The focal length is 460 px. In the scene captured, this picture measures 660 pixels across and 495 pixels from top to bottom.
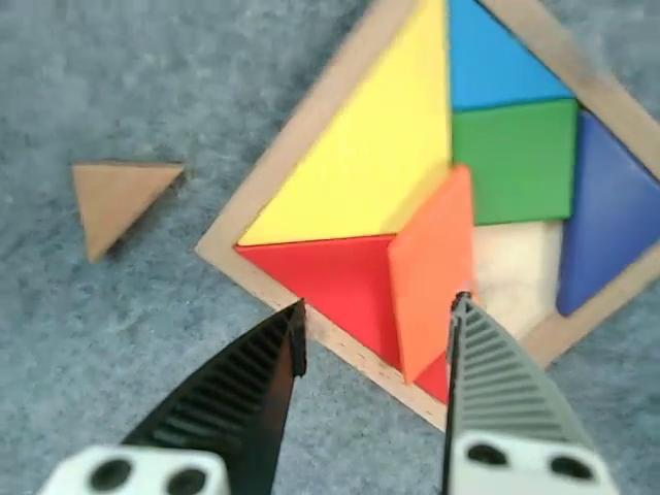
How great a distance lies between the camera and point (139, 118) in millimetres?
146

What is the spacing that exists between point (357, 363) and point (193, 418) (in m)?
0.09

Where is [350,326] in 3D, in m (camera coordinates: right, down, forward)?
(0.007, 0.027, 0.160)

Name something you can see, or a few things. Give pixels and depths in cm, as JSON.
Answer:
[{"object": "light blue triangle", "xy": [496, 58], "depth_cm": 12.8}, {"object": "orange parallelogram", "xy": [432, 263], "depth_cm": 14.6}, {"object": "yellow triangle", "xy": [360, 155], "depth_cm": 13.8}, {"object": "square wooden tray", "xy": [263, 191], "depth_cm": 14.5}, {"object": "green square", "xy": [515, 155], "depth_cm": 13.6}, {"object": "red triangle", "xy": [324, 273], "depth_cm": 15.3}]

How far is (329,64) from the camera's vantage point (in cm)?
13.8

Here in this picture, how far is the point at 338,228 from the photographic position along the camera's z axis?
0.15 m

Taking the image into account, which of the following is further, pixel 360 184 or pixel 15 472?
pixel 15 472

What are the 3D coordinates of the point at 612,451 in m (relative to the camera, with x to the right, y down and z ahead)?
(0.113, 0.081, 0.186)

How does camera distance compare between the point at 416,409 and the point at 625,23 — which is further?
the point at 416,409

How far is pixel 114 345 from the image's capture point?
0.580ft

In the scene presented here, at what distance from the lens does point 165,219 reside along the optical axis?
6.20 inches

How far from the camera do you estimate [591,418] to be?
0.18 m

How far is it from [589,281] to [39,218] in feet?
0.60

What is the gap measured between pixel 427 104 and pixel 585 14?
0.165 ft

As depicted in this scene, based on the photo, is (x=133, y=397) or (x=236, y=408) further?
(x=133, y=397)

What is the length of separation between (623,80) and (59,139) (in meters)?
0.17

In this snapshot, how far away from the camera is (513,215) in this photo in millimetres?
142

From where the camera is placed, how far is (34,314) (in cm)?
17.3
